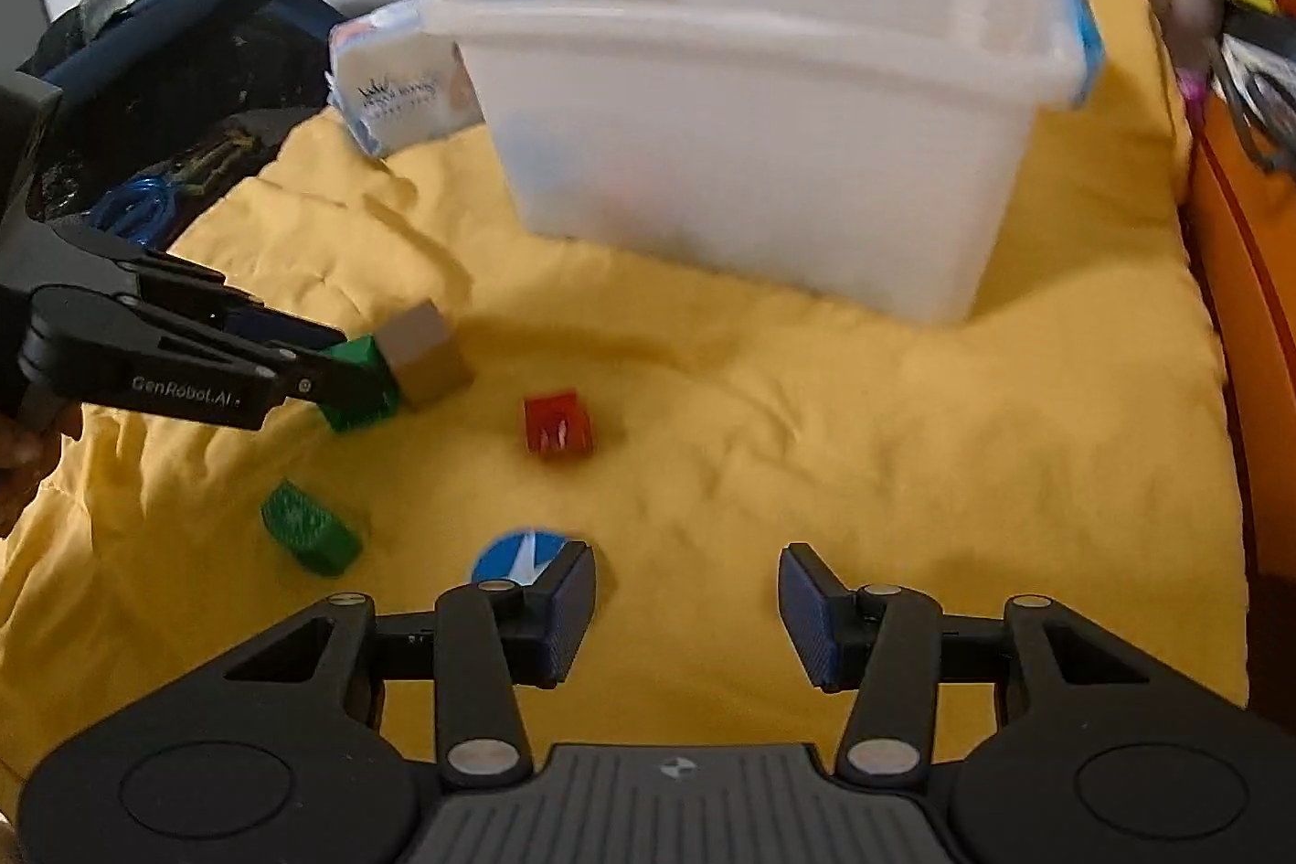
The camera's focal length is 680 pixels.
Query: Is the small red cube located at x=557, y=421 narrower than a width of 9.8 mm? Answer yes or no.
Result: no
Query: In this wrist-camera shot, is the yellow cloth located at x=1044, y=446 to the right or the left of the small red cube located at x=557, y=421?
Result: right
